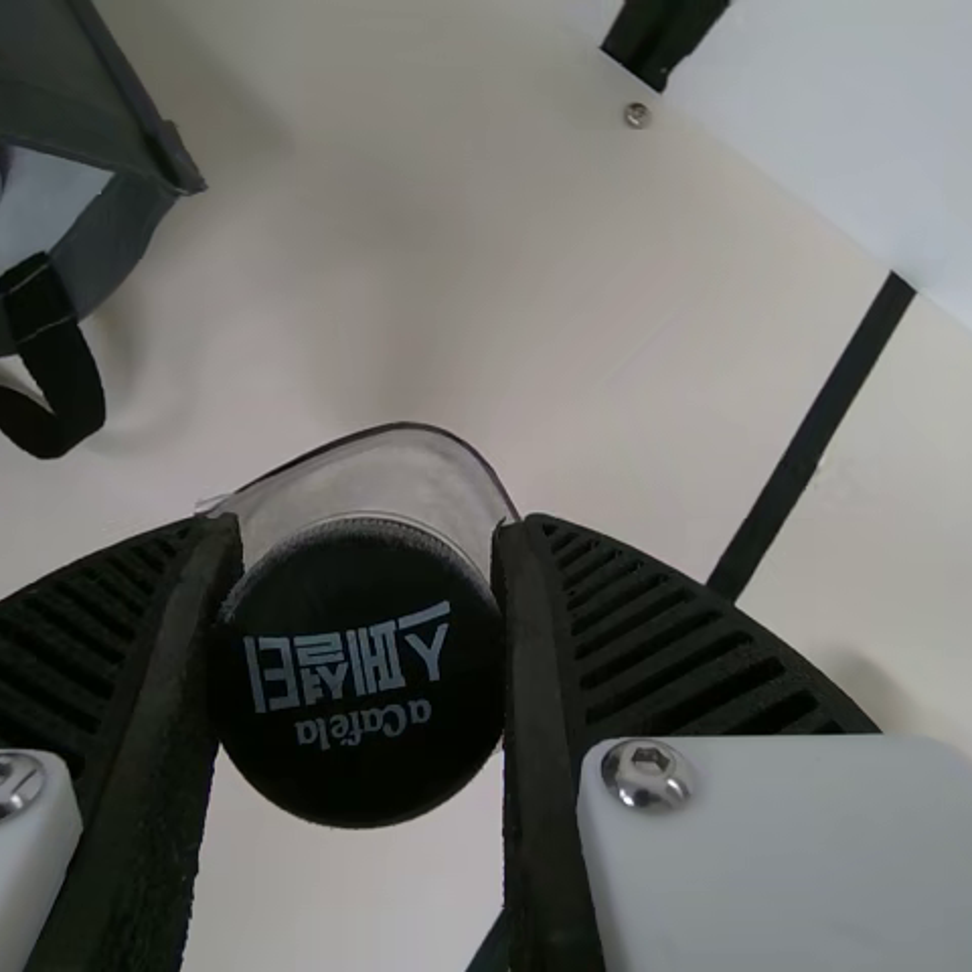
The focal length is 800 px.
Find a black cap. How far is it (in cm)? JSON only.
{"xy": [355, 657], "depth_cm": 9.8}
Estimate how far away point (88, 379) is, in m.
0.331
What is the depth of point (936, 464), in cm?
41.8
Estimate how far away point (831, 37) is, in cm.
33.3
